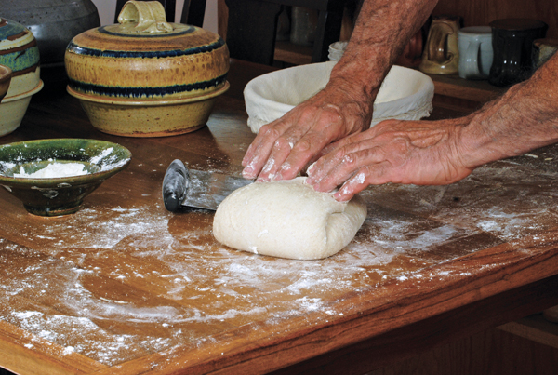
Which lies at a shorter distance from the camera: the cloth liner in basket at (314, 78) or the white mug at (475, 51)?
The cloth liner in basket is closer to the camera.
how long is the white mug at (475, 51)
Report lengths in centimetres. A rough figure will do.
About 10 cm, I think.
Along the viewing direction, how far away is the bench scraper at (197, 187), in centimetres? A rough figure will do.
The depth is 108 cm.
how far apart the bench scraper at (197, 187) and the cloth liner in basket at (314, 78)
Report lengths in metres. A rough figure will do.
I get 0.33 m.
